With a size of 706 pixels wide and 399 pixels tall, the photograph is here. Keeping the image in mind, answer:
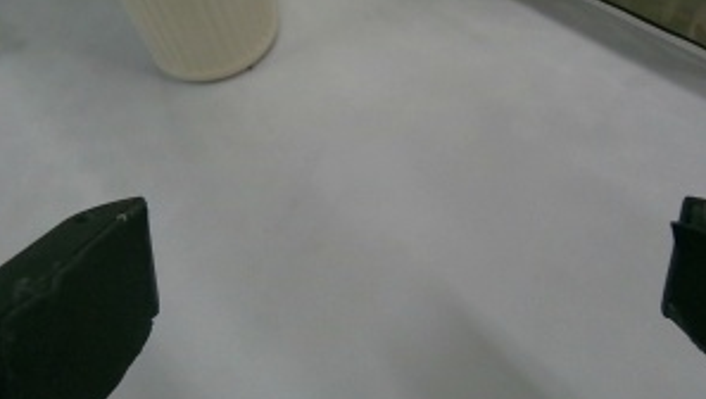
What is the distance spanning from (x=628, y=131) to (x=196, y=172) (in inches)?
6.05

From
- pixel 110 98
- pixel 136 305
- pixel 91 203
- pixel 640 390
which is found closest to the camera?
pixel 136 305

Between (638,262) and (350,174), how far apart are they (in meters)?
0.094

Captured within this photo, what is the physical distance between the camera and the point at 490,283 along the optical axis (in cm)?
15.4

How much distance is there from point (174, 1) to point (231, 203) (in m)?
0.074

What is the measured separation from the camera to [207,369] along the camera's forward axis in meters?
0.152

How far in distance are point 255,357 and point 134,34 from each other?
0.542ft

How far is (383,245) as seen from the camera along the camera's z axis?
16.5 cm

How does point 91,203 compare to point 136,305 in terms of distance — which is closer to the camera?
point 136,305

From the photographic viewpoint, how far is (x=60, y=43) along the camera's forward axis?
240mm

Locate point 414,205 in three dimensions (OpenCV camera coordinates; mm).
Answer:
(20, 2, 171)

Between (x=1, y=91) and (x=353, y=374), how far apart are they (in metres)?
0.200

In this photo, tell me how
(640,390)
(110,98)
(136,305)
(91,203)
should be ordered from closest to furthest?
(136,305) → (640,390) → (91,203) → (110,98)

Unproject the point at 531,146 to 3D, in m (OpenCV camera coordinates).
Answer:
(0.062, -0.019, 0.177)

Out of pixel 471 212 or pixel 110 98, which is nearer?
pixel 471 212

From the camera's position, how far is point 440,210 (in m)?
0.169

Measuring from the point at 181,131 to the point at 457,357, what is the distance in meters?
0.131

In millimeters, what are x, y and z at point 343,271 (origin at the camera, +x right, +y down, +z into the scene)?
(-3, 22, 162)

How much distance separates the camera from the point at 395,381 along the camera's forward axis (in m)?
0.144

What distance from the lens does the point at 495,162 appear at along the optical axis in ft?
0.576

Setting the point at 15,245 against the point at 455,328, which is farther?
the point at 15,245

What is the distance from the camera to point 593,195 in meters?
0.165

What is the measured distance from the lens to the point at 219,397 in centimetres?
14.7
